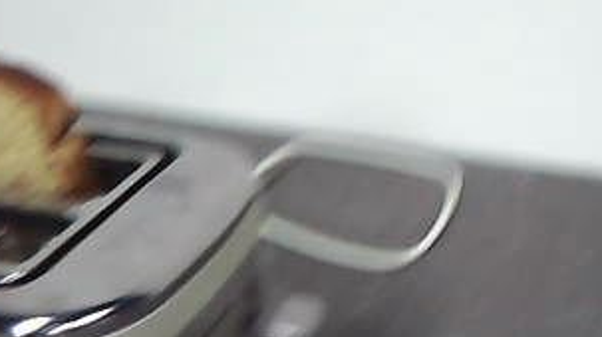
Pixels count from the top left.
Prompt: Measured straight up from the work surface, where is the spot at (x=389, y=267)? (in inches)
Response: 0.0

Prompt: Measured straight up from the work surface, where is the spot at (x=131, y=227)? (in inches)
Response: 7.3

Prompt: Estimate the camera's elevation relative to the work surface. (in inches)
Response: 15.0

